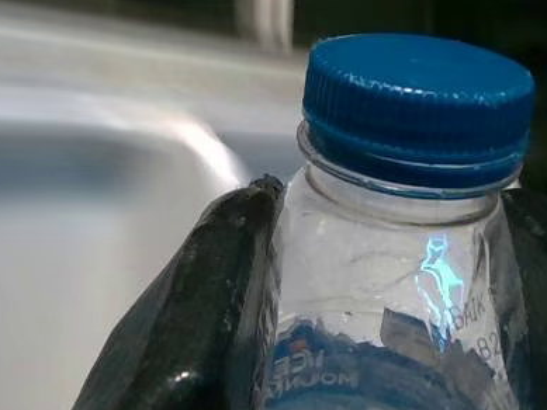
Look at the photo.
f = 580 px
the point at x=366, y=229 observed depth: 7.9 cm.
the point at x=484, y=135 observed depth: 6.7 cm.
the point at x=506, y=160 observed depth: 7.1 cm.
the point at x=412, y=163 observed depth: 6.9 cm.
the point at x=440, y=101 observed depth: 6.5 cm.
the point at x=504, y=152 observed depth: 7.0 cm.
